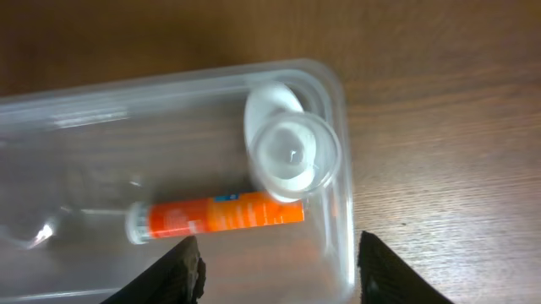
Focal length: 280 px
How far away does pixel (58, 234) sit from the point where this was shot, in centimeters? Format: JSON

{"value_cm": 25.6}

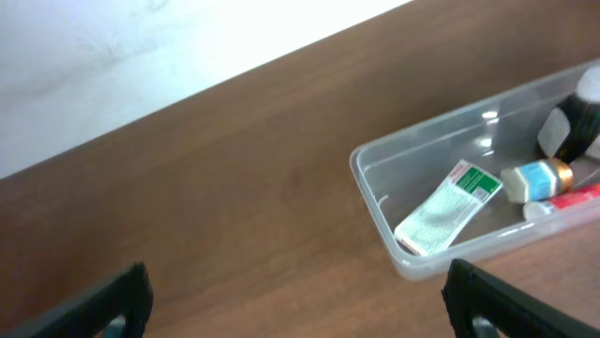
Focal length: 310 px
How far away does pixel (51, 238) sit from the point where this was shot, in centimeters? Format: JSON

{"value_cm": 48.2}

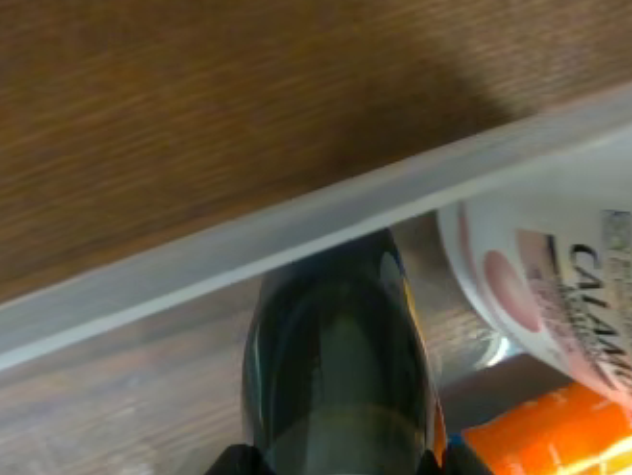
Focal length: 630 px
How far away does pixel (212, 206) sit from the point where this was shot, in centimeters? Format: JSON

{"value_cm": 17.2}

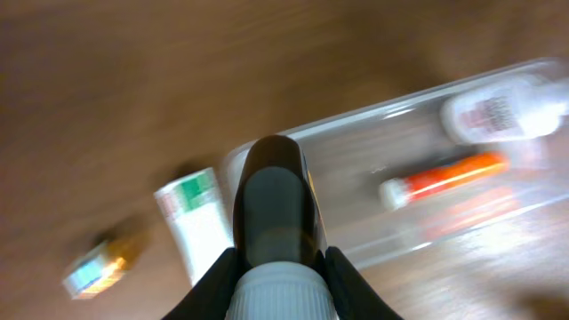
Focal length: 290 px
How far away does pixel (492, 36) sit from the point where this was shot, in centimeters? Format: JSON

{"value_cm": 36.8}

